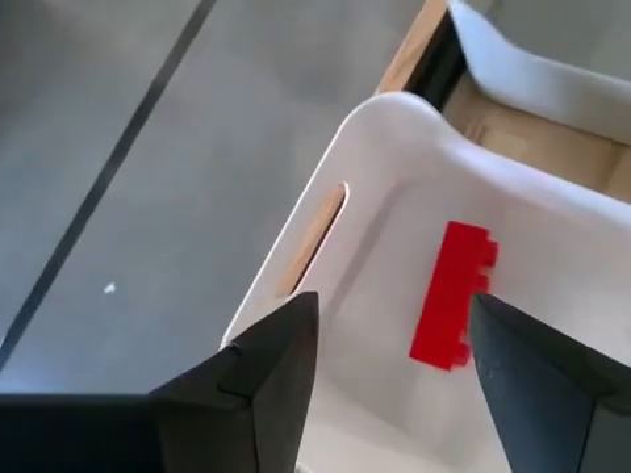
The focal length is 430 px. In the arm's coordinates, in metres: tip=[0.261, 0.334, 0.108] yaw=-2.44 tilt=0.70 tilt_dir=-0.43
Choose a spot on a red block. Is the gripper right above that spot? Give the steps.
Red block: pixel (450, 296)
Going straight down, the gripper lands at: (450, 332)
Gap right in the picture ≈ 0.002 m
Gap up in the picture ≈ 0.016 m
Picture right, in the arm's axes = (cos(yaw), sin(yaw)) = (cos(-2.44), sin(-2.44)) = (-0.764, -0.645)
Picture up, in the arm's axes = (-sin(yaw), cos(yaw)) = (0.645, -0.764)
Move = gap right × picture right + gap up × picture up = 0.002 × (-0.764, -0.645) + 0.016 × (0.645, -0.764) = (0.009, -0.014) m
New position = tip + move = (0.261, 0.334) + (0.009, -0.014) = (0.270, 0.320) m
Length of the move = √(0.009² + (-0.014)²) = 0.017 m
Lined up (within 0.02 m)? 0.017 < 0.02, so yes
